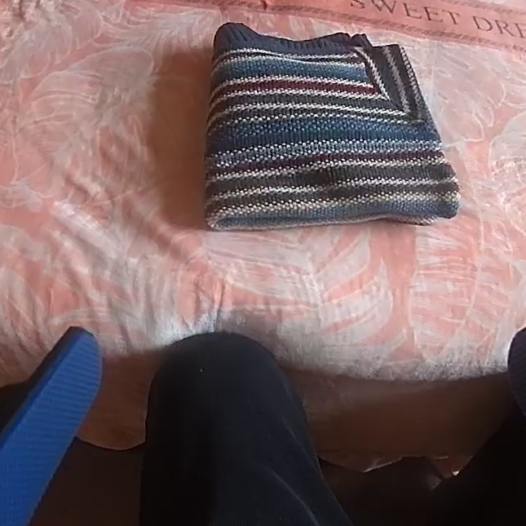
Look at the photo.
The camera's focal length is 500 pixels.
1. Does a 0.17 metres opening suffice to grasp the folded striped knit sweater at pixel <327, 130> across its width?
no
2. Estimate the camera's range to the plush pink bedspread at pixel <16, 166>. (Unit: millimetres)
520 millimetres
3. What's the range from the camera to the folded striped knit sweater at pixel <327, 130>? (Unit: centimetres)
51.3 centimetres
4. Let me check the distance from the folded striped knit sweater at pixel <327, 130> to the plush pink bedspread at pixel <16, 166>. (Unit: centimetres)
36.2 centimetres
